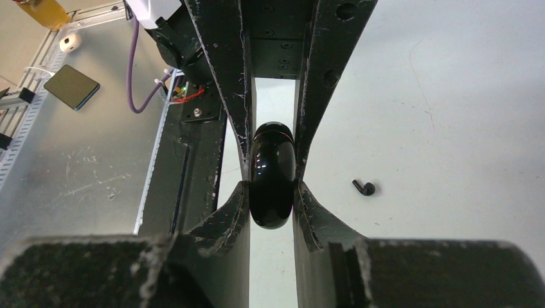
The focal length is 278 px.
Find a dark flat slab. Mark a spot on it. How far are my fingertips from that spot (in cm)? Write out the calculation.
Where the fingertips would meet: at (273, 186), depth ≈ 14.9 cm
Dark flat slab: at (72, 87), depth ≈ 60.8 cm
Ahead = object depth − fingertip depth = 60.8 − 14.9 = 45.9 cm
Right of the fingertips ≈ -44.9 cm
Down from the fingertips ≈ -16.9 cm
Straight-line distance = √(ahead² + right² + down²) = √(45.9² + (-44.9)² + (-16.9)²) = 66.4 cm
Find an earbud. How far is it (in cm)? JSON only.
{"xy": [365, 187], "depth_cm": 35.4}
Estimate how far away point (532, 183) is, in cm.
31.6
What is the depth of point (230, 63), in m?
0.125
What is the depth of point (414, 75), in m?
0.417
